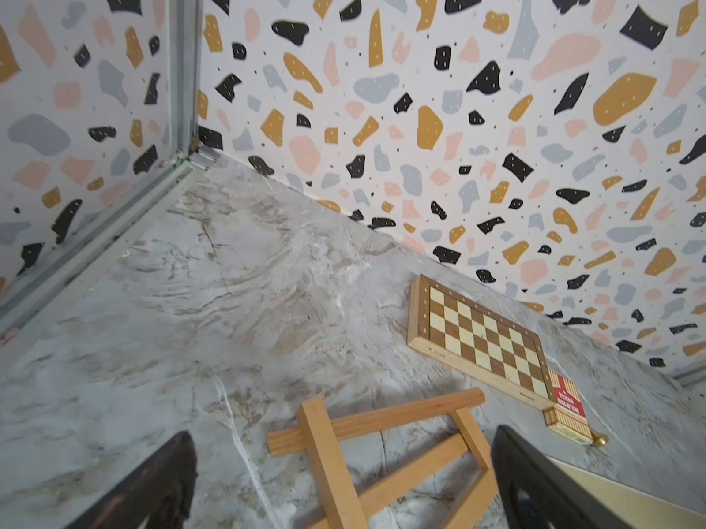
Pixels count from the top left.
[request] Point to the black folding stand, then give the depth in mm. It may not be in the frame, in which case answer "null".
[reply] null
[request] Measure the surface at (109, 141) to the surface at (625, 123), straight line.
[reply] 694 millimetres
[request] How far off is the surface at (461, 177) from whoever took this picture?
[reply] 514 millimetres
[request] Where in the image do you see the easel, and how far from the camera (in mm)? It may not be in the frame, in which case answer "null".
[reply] (330, 462), 250 millimetres
